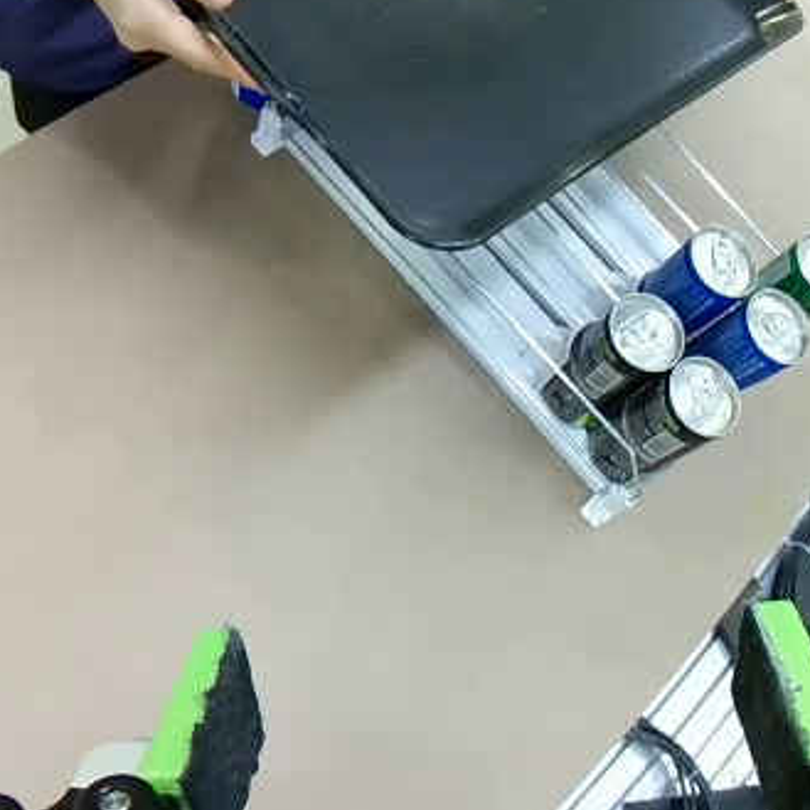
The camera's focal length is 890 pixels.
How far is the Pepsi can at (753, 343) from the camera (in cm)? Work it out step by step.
Actual size ≈ 4.6 cm
Opposite edges: (731, 313), (774, 370)
Apparent size = √((774 - 731)² + (370 - 313)²) = 71 px
Distance = focal length · actual size / apparent size = 890 · 4.6 / 71 = 57.7 cm
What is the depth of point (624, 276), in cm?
69.0
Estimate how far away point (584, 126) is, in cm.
51.7
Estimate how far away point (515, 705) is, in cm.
55.8
